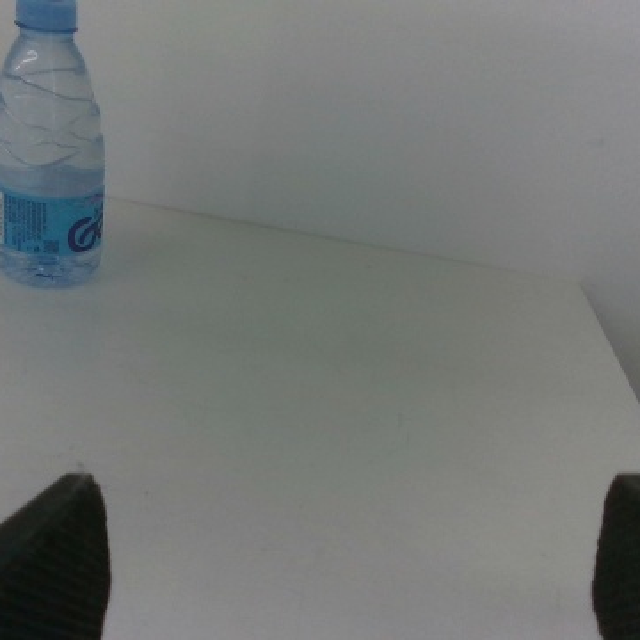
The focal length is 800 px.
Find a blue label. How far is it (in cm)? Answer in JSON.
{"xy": [40, 224], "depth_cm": 48.2}
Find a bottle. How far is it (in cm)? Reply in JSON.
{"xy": [45, 123], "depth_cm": 45.5}
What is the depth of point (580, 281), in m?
0.67
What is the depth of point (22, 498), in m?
0.34
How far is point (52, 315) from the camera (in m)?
0.47
